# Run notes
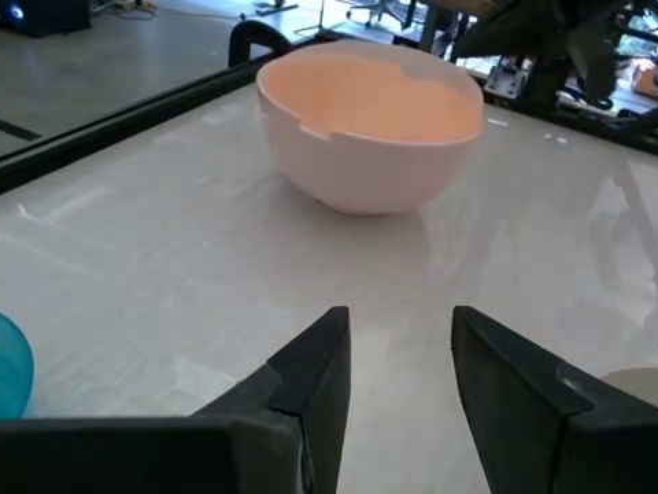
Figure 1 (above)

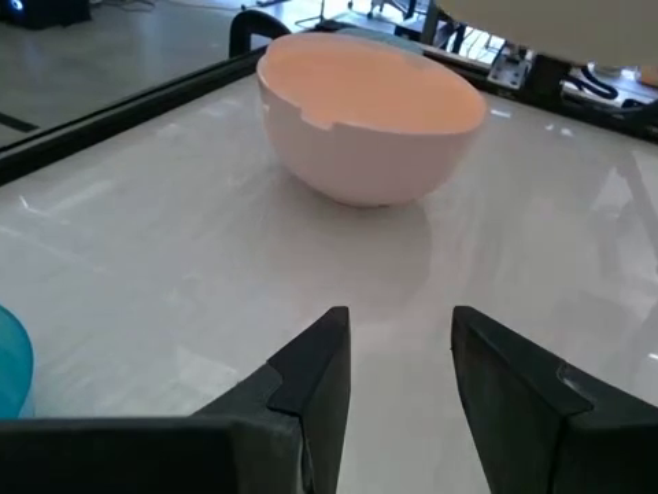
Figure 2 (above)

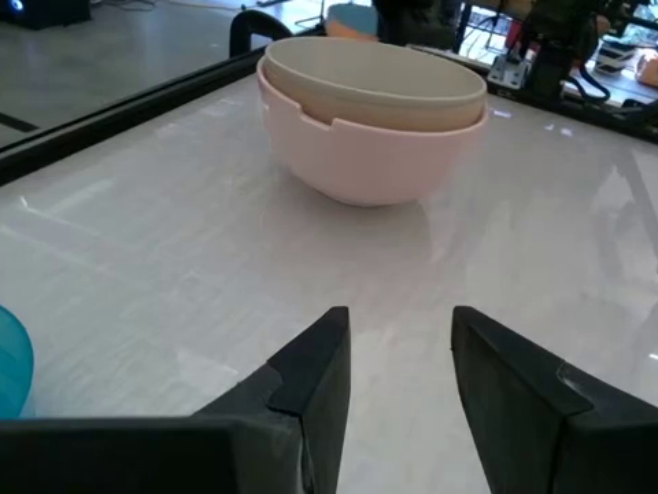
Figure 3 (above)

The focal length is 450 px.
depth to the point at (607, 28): 0.57 m
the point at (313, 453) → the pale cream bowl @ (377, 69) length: 0.39 m
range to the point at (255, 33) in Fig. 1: 0.63 m
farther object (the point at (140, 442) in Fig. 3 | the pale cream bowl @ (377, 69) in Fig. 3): the pale cream bowl @ (377, 69) in Fig. 3
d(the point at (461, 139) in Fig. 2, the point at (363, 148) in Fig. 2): 0.07 m
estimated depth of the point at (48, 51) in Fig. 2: 2.16 m
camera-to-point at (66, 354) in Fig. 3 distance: 0.23 m
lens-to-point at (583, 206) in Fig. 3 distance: 0.44 m
